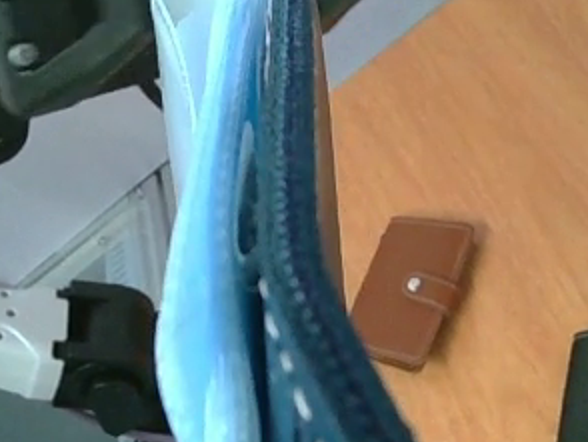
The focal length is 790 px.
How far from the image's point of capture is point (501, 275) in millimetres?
528

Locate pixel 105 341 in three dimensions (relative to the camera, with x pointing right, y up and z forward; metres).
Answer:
(-0.126, -0.080, 0.523)

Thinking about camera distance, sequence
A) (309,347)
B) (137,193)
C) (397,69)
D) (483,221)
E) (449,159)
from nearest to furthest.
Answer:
(309,347) → (483,221) → (449,159) → (397,69) → (137,193)

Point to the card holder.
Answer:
(275, 393)

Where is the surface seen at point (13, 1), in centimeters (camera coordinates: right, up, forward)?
(-8.4, 6.6, 23.0)

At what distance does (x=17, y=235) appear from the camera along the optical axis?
2.843 ft

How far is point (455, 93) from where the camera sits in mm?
639

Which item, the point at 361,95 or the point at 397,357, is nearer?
the point at 397,357

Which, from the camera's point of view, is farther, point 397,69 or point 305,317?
point 397,69

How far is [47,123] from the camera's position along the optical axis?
782 millimetres

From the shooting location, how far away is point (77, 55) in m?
0.221

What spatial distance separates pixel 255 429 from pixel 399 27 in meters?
0.769

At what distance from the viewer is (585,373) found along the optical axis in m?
0.441

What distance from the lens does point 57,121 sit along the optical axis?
783 millimetres

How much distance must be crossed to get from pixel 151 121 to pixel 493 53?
35.7 cm

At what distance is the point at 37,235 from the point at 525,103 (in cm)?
55.0

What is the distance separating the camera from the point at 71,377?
51.5 centimetres

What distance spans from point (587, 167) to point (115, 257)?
485mm
